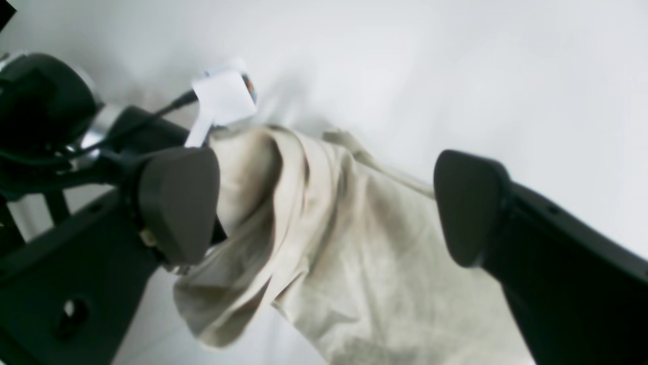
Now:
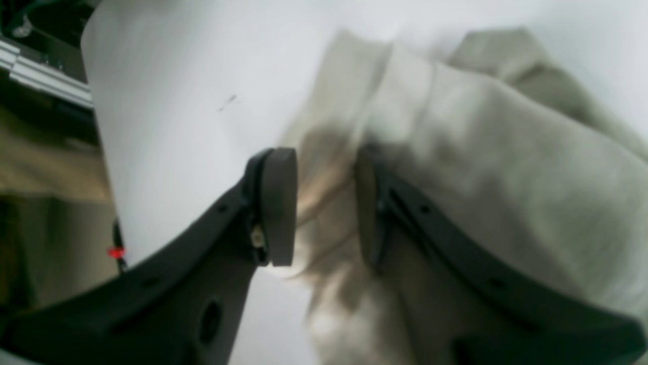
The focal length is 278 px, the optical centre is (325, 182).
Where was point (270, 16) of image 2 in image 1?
[174, 50]
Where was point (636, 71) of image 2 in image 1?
[381, 89]
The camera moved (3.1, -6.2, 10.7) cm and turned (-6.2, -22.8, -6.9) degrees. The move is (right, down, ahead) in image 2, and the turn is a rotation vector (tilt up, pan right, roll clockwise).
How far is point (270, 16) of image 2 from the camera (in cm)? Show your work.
Match in image 1: (174, 50)
Lens distortion: small
Corrected for the turn = (174, 50) rotated by (6.2, 22.8, 6.9) degrees = (309, 18)
Disparity in x = 309 - 270 = 39 px
Pixels from centre = 309 - 325 = -16 px
Depth = (focal length * move right - pixels from centre * move ahead) / disparity = (278 * 3.1 - (-16) * 10.7) / 39 = (861.8 - (-171.2)) / 39 = 1033 / 39 = 26.5 cm
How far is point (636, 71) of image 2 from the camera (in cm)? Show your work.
Match in image 1: (381, 89)
Lens distortion: too large to triangulate
Depth by eye ~ 13.6 cm
